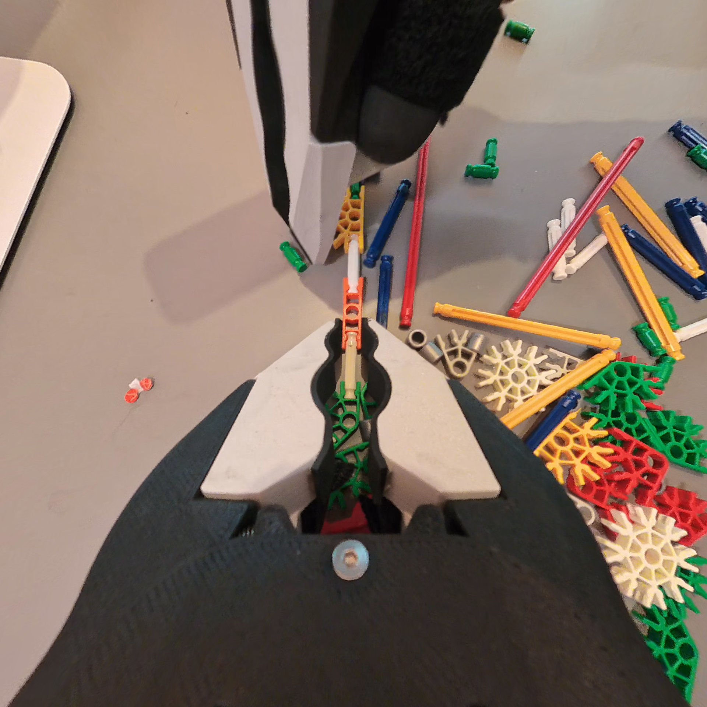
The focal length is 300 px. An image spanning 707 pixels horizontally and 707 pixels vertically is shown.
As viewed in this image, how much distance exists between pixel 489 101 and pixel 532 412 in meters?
0.188

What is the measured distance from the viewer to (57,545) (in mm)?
133

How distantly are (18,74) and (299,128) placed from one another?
22.5 centimetres

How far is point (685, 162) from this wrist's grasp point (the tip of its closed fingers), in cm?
22.0

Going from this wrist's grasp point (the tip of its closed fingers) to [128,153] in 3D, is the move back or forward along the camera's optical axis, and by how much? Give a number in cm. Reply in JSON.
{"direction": "forward", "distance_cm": 2.1}

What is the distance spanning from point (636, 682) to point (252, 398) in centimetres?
8.8

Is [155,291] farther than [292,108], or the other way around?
[155,291]

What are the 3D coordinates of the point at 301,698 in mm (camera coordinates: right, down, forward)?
(-6, 43, 37)

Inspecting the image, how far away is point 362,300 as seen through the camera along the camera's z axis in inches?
5.89

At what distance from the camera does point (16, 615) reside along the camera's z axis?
127mm

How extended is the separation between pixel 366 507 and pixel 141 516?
0.098 metres

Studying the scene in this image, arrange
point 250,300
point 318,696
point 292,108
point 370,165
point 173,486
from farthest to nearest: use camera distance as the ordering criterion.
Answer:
point 250,300 > point 370,165 > point 292,108 > point 173,486 > point 318,696

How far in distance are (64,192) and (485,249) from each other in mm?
238

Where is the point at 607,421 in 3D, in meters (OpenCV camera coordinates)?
(0.120, 0.032, 0.140)

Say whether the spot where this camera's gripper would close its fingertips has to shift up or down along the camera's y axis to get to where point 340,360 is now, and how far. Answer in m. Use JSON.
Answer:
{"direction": "down", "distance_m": 0.019}

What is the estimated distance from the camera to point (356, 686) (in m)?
0.037

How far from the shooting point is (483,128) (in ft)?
0.587

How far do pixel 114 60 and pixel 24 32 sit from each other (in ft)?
0.210

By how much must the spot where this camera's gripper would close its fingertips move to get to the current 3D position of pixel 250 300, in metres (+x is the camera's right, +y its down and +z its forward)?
(-0.054, -0.012, 0.005)

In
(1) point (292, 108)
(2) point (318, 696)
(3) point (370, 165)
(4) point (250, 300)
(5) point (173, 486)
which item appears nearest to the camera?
(2) point (318, 696)

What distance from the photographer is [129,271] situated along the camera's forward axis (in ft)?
0.522

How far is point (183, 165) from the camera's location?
6.77 inches

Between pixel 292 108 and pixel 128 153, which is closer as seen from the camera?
pixel 292 108

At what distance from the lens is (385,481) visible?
71 mm

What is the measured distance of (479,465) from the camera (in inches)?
2.70

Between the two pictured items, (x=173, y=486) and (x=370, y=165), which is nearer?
(x=173, y=486)

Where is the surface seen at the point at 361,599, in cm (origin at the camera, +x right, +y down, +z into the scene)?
(0.1, 3.7, 4.5)
